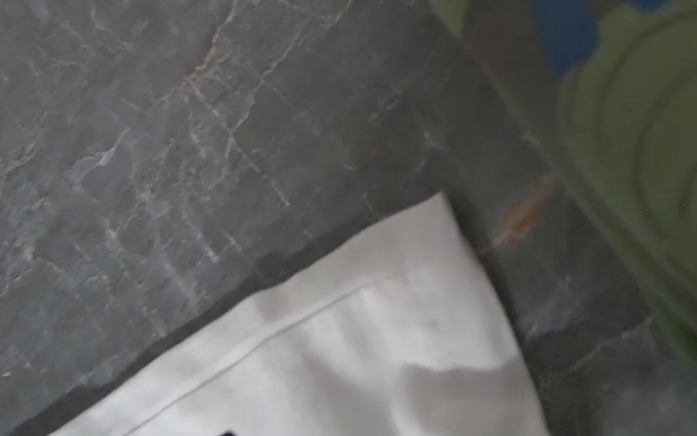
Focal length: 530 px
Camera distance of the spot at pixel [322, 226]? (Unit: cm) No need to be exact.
13 cm
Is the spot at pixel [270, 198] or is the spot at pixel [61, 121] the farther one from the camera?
The spot at pixel [61, 121]
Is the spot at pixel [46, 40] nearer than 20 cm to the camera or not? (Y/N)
Y
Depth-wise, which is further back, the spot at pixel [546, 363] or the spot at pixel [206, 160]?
The spot at pixel [206, 160]
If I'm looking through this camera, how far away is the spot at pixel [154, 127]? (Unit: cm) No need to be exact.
15 cm
